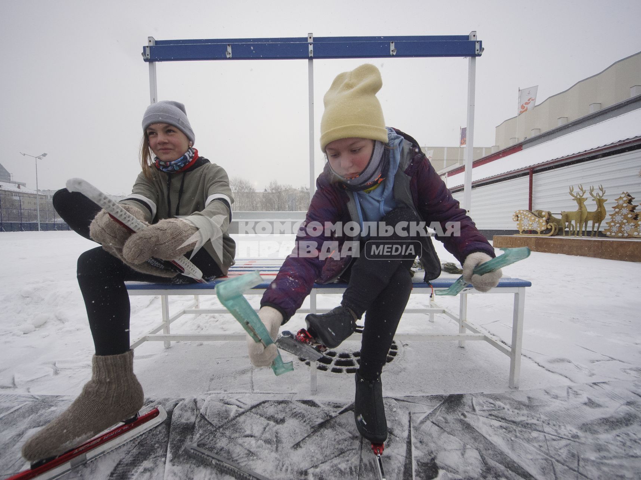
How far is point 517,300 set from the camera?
4.92ft

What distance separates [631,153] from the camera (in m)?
6.56

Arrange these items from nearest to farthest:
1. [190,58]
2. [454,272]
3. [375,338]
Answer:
[375,338] < [454,272] < [190,58]

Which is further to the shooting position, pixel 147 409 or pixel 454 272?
pixel 454 272

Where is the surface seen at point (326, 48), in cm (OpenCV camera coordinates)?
(5, -166, 247)

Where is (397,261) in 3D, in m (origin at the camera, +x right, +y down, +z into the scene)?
(0.31, 0.09, 1.15)

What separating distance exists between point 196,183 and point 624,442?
87.6 inches

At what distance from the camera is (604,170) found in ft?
23.3

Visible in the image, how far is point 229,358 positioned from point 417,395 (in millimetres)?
1177

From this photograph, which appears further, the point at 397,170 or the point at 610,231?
the point at 610,231

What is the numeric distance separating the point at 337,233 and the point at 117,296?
0.95m

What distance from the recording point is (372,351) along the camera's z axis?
113cm

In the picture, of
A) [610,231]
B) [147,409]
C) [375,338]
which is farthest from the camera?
[610,231]

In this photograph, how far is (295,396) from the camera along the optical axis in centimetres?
145

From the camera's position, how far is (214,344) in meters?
2.11

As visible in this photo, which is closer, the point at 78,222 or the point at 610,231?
the point at 78,222

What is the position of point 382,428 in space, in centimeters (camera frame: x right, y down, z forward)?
(24, 71, 108)

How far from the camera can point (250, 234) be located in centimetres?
1241

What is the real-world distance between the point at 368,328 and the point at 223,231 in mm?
813

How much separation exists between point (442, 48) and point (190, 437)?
321 centimetres

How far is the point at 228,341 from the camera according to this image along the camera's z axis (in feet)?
6.84

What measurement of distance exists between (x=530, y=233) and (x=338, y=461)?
362 inches

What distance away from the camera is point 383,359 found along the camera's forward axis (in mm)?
1141
